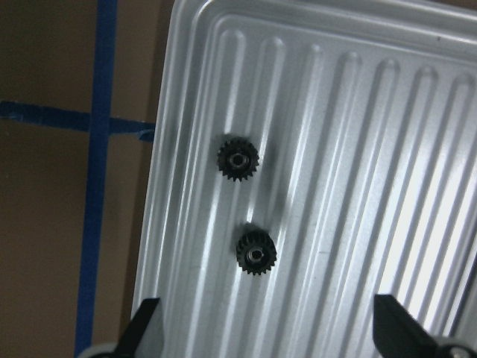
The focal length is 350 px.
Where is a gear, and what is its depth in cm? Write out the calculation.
Position in the image: (256, 246)
Opposite edges: (248, 233), (263, 273)
Apparent size = √((263 − 248)² + (273 − 233)²) = 43 px
Real size ≈ 2.2 cm
Depth = focal length × real size ÷ apparent size = 350 × 2.2 ÷ 43 = 17.9 cm
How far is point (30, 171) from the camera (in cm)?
18.6
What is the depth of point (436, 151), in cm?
18.5
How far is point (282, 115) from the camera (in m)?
0.18
